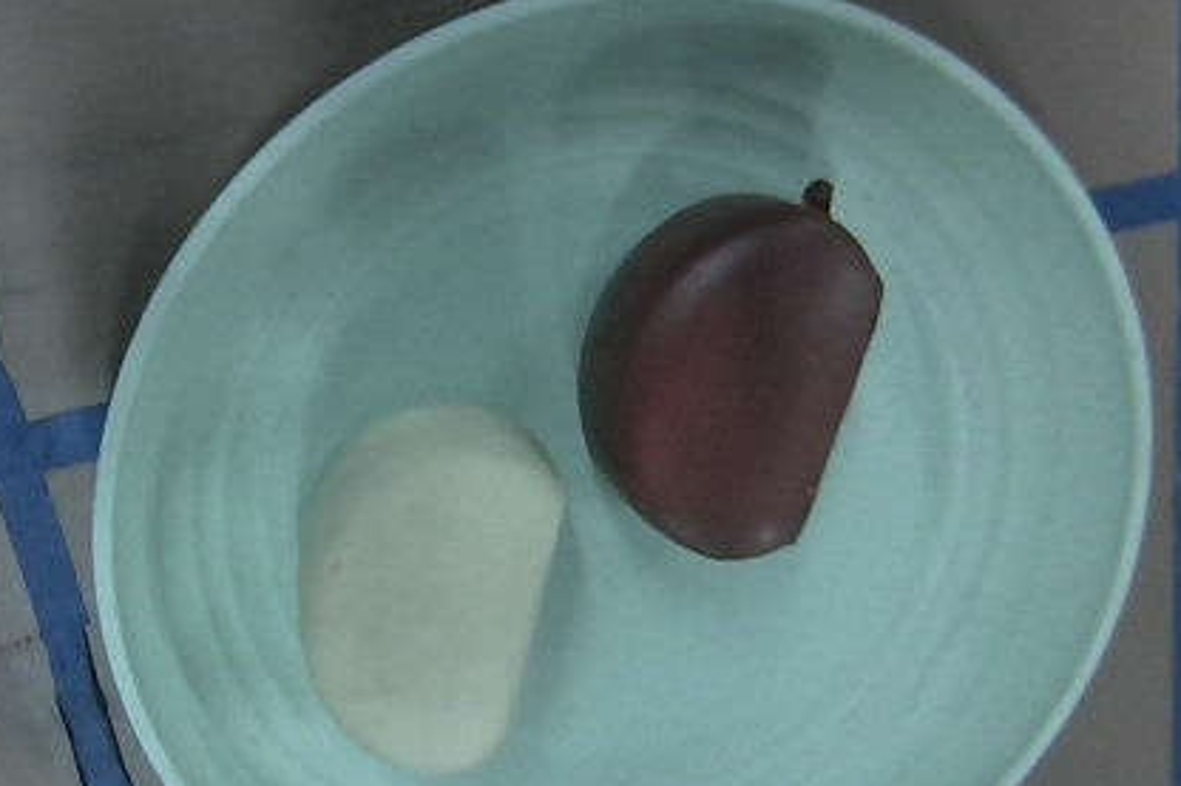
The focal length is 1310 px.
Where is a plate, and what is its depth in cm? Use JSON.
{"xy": [753, 742], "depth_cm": 28.3}
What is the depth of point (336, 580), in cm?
22.4
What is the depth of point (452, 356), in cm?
25.0
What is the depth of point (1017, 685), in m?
0.270
